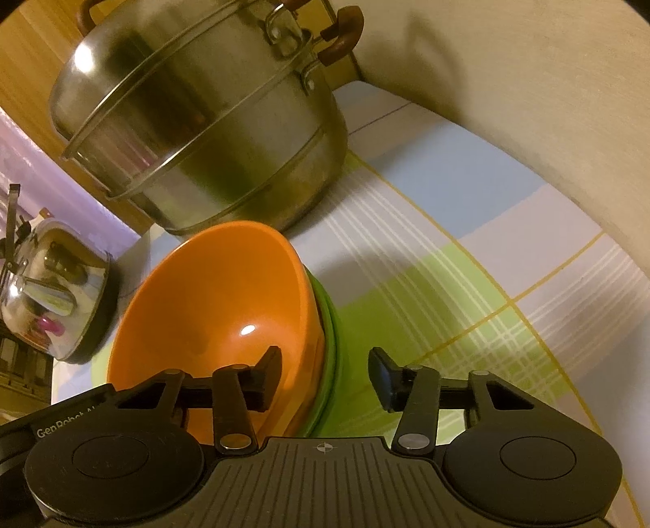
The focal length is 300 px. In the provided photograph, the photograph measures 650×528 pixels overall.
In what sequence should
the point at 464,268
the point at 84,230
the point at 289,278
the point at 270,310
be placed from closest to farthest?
the point at 289,278
the point at 270,310
the point at 464,268
the point at 84,230

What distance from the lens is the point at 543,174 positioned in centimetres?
22.3

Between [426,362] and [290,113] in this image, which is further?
[290,113]

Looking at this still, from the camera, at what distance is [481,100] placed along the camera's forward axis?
0.243m

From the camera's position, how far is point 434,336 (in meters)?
0.205

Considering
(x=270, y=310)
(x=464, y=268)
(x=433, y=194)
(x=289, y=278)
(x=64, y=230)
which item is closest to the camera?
(x=289, y=278)

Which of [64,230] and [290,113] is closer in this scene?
[290,113]

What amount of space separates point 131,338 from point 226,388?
0.116 metres

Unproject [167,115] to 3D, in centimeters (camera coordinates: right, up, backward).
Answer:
(-11.6, 12.3, -18.0)

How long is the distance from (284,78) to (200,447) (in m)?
0.247

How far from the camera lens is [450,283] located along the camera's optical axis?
0.218 m

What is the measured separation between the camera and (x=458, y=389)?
84mm

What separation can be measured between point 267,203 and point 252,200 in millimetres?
16

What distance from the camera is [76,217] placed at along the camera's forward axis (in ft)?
1.329

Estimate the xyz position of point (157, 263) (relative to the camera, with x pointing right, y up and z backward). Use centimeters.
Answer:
(-25.6, 2.7, -42.0)

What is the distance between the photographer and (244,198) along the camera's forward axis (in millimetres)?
258

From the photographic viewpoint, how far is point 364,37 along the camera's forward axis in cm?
34.3

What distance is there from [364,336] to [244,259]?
10.9 centimetres

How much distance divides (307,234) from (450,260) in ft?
0.472

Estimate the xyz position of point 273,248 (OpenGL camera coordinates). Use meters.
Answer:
(-0.024, 0.016, -0.149)

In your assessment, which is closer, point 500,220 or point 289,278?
point 289,278

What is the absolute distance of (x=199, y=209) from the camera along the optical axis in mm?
259

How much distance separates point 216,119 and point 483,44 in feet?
0.788
